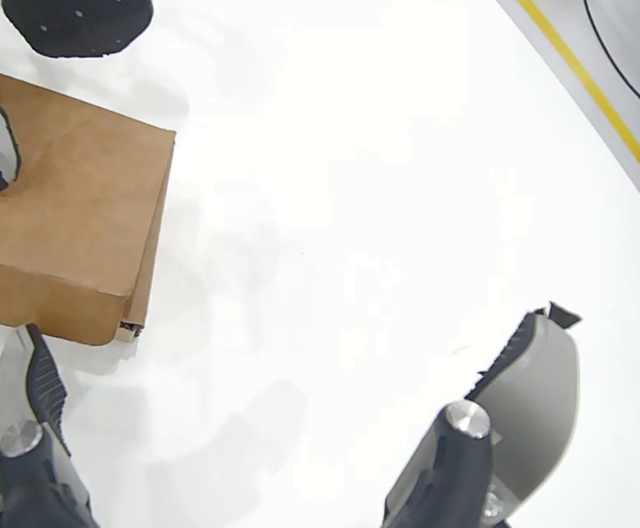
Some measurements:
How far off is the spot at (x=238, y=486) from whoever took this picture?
The distance from the camera to the spot at (x=238, y=486) is 21.6 centimeters.
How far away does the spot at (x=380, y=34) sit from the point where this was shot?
The estimated depth of the spot at (x=380, y=34) from the camera is 33.8 centimeters.
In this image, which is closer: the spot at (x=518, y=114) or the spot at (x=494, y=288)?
Of the two, the spot at (x=518, y=114) and the spot at (x=494, y=288), the one nearest the camera is the spot at (x=494, y=288).
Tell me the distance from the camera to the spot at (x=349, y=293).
In this image, the depth of the spot at (x=349, y=293) is roughly 27.5 centimeters.
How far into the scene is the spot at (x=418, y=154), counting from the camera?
Measured from the camera, the spot at (x=418, y=154) is 32.8 centimeters away.
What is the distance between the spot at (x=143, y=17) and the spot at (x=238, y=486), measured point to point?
As the crow flies, the spot at (x=143, y=17) to the spot at (x=238, y=486) is 23.6 centimeters.
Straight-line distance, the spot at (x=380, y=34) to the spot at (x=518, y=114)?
A straight line from the spot at (x=380, y=34) to the spot at (x=518, y=114) would be 14.8 centimeters long.
